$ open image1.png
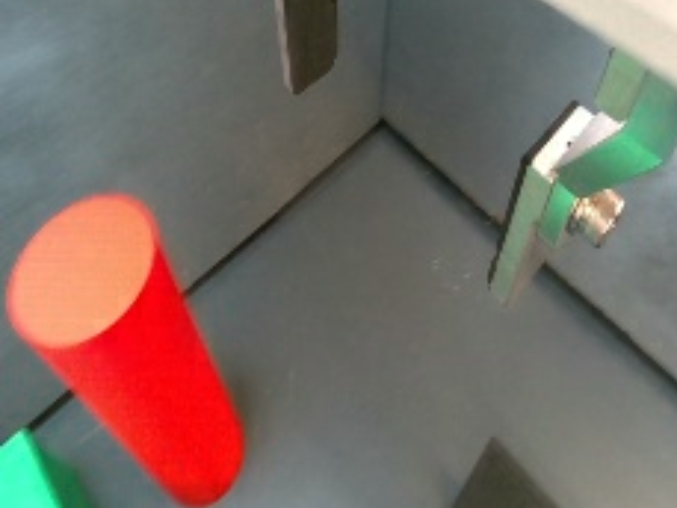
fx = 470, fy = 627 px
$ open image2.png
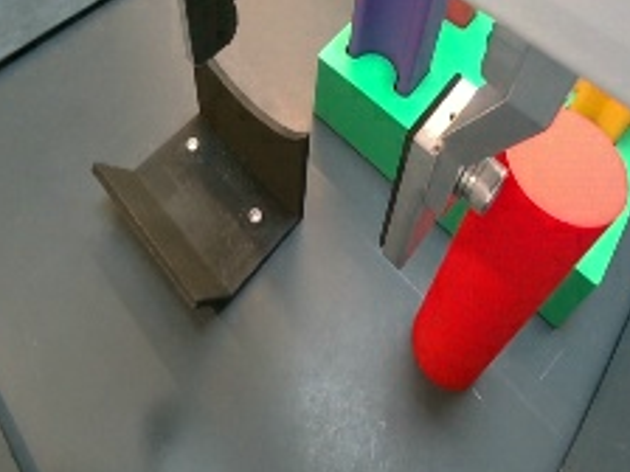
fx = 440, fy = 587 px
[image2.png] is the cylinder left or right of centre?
Right.
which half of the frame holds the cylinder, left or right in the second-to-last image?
Left.
